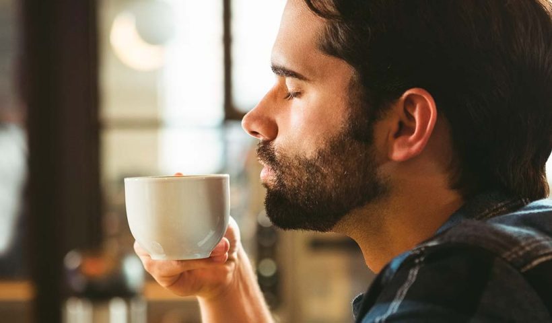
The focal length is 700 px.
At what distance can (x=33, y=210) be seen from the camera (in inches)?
156

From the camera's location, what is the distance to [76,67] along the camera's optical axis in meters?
3.95

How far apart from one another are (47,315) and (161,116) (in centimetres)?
131

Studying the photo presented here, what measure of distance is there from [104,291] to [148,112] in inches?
80.9

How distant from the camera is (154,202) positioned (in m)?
0.95

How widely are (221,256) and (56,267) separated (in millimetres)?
3185

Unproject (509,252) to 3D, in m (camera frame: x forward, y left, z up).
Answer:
(0.72, -0.24, -0.09)

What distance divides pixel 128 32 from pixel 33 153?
873 millimetres

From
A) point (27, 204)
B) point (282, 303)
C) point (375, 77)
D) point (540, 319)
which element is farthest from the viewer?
point (27, 204)

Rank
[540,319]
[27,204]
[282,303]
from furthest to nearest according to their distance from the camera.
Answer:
[27,204] > [282,303] > [540,319]

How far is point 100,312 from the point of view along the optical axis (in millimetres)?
2383

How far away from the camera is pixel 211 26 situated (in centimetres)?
407

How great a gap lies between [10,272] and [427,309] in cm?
375

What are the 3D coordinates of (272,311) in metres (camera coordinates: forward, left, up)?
(3.23, 0.02, -0.69)

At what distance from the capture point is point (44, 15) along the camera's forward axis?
3.95m

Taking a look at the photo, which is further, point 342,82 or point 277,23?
point 277,23

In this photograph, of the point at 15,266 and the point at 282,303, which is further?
the point at 15,266

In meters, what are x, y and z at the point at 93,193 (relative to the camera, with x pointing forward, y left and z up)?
(4.00, 1.03, -0.18)

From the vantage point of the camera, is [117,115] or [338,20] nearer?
[338,20]

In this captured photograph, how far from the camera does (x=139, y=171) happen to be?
415 centimetres

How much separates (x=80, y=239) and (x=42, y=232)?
8.6 inches

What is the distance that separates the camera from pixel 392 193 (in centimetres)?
104

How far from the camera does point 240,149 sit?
13.3 feet
